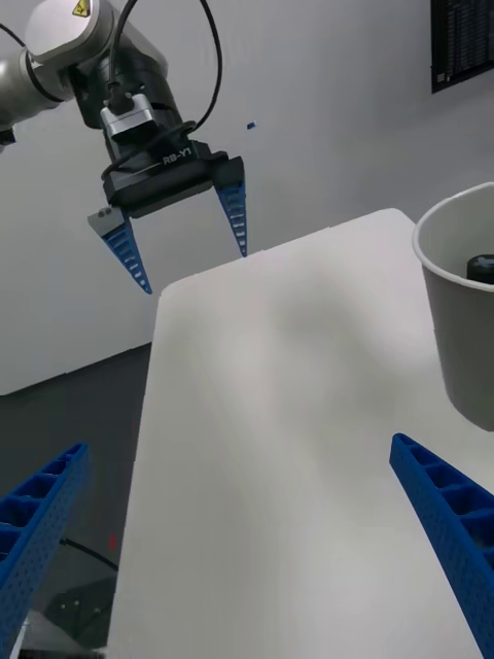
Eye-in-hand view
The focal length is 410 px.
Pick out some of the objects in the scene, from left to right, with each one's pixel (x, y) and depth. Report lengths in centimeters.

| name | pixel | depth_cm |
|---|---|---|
| black plastic object | [83, 613] | 111.8 |
| white cup | [458, 230] | 47.0 |
| black plastic object | [462, 34] | 118.9 |

